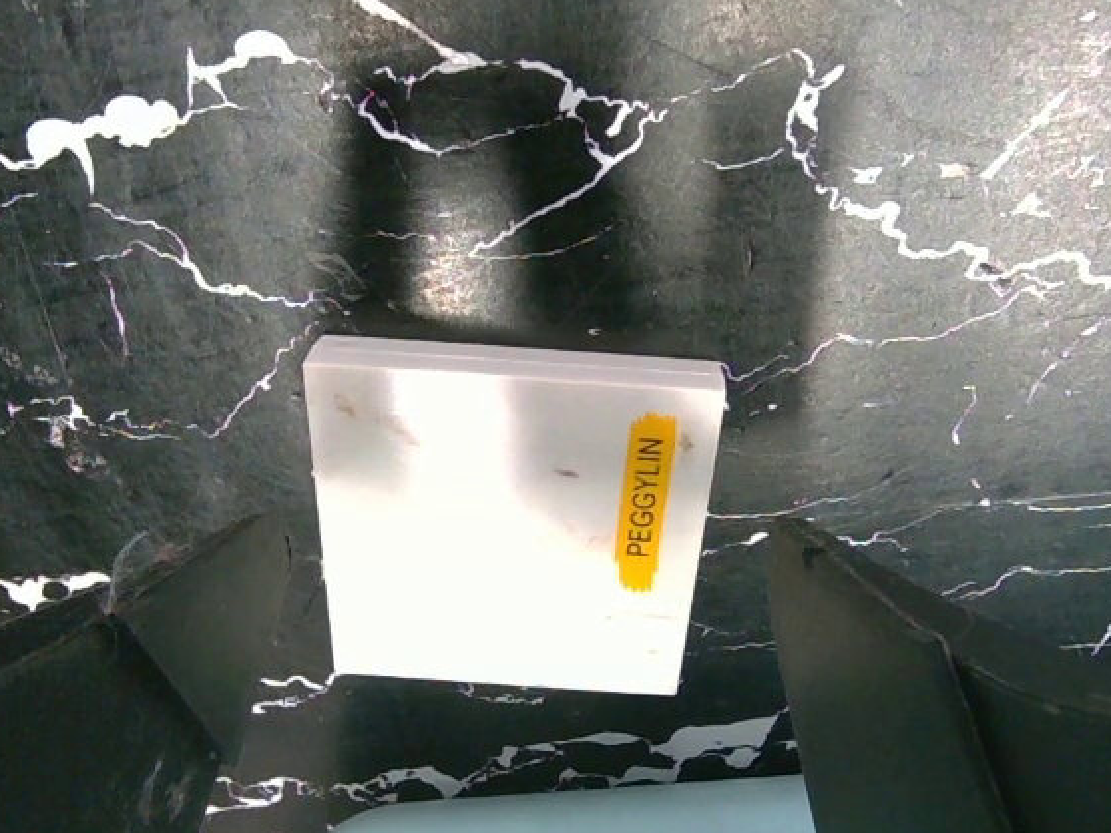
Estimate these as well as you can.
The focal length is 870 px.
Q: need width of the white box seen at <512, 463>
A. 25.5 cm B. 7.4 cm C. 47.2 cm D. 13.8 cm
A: B
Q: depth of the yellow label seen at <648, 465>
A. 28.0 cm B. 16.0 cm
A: B
